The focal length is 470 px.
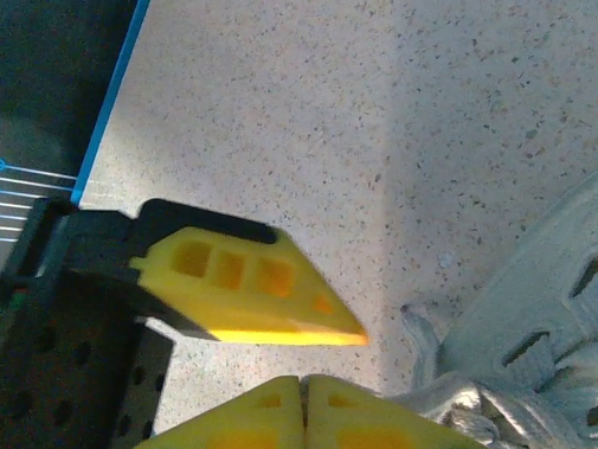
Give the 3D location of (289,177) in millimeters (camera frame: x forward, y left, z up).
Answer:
(324, 7, 33)

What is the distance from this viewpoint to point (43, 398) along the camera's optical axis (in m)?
0.12

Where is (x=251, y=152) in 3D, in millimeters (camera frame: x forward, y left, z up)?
(358, 36, 55)

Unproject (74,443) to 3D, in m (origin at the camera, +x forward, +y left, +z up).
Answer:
(0.128, 0.063, -0.061)

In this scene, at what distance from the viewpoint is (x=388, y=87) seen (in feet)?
0.90

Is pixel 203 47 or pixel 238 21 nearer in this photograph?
pixel 238 21

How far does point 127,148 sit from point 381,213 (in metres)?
0.35

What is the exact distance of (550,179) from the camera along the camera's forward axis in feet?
0.67

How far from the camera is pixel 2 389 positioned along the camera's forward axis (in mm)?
110

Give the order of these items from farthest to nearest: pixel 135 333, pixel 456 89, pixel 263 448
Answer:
pixel 456 89 > pixel 135 333 > pixel 263 448

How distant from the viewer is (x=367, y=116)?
0.925ft

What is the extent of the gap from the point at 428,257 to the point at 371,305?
4.5cm

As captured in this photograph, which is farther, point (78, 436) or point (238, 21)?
point (238, 21)

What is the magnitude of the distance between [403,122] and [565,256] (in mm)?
131

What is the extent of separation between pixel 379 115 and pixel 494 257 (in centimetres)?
10.9

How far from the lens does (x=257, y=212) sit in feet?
1.13

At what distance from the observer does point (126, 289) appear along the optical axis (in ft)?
0.43

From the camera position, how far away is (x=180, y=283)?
0.403ft

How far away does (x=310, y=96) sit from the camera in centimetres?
31.9

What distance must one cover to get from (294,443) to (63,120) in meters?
0.63

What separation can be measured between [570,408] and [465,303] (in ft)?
0.31

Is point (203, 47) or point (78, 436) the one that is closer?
point (78, 436)

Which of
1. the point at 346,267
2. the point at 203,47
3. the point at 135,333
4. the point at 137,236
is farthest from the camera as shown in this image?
the point at 203,47
